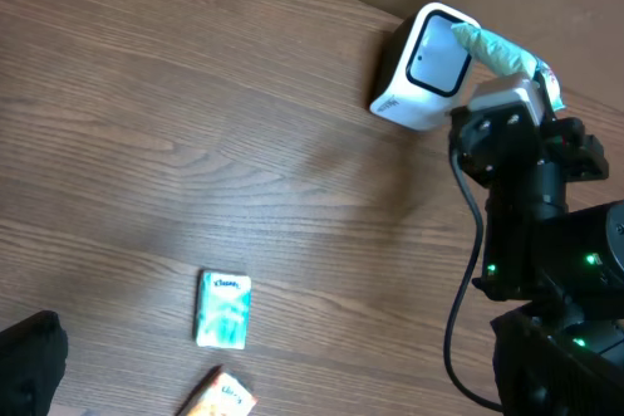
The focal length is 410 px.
Straight-line range from the fingertips to the scanner located at column 426, row 67: 44.5 cm.
The approach-axis offset between the TCP and the packet located at column 502, row 55 is 34.0 cm.
The planar move that aligns the end effector with the packet located at column 502, row 55 is 23.2 cm to the right and 1.8 cm up.
